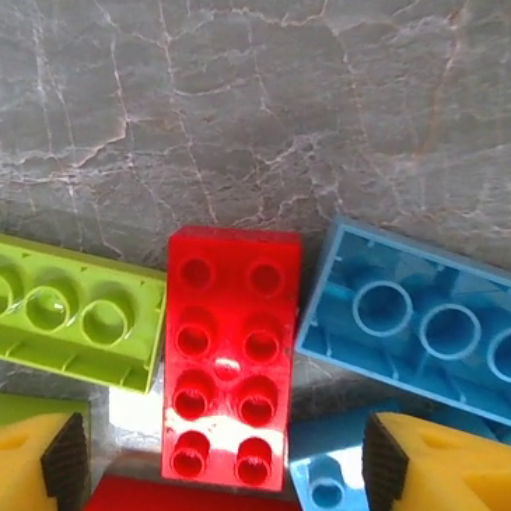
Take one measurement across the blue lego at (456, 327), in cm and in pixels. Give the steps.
True size ≈ 3.2 cm
Edges: (432, 398), (479, 264)
Apparent size = sqrt((479 - 432)^2 + (398 - 264)^2) = 142 px
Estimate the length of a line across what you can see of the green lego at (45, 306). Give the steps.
True size ≈ 3.3 cm
Edges: (31, 366), (59, 248)
Apparent size = sqrt((59 - 31)^2 + (366 - 248)^2) = 121 px
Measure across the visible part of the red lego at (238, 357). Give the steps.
True size ≈ 3.1 cm
Edges: (165, 352), (291, 362)
Apparent size = sqrt((291 - 165)^2 + (362 - 352)^2) = 126 px
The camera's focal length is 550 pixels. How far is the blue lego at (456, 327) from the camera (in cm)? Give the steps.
Distance = focal length * true size / apparent size = 550 * 3.2 / 142 = 12.4 cm
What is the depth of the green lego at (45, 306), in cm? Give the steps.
Distance = focal length * true size / apparent size = 550 * 3.3 / 121 = 15.0 cm
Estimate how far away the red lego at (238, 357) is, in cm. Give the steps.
Distance = focal length * true size / apparent size = 550 * 3.1 / 126 = 13.5 cm
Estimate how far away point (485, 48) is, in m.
0.134
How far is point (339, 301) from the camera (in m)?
0.132
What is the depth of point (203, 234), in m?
0.136
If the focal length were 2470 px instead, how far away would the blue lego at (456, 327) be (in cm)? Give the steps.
Distance = focal length * true size / apparent size = 2470 * 3.2 / 142 = 55.7 cm
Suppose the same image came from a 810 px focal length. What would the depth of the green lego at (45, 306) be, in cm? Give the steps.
Distance = focal length * true size / apparent size = 810 * 3.3 / 121 = 22.1 cm
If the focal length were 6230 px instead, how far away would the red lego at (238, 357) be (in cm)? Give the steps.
Distance = focal length * true size / apparent size = 6230 * 3.1 / 126 = 153.3 cm
